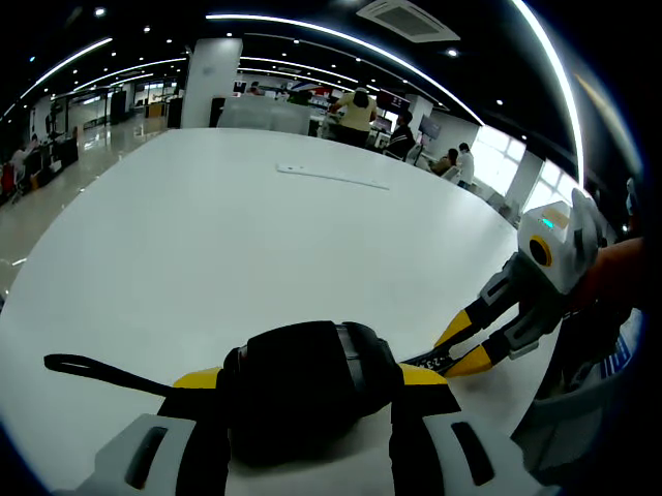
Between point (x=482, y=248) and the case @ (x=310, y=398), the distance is 60.2 centimetres.
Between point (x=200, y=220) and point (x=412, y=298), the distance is 28.2 centimetres.
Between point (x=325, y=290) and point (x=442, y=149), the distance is 727.2 centimetres.
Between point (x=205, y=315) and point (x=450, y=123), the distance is 780.9 centimetres.
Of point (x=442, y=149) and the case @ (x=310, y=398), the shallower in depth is the case @ (x=310, y=398).
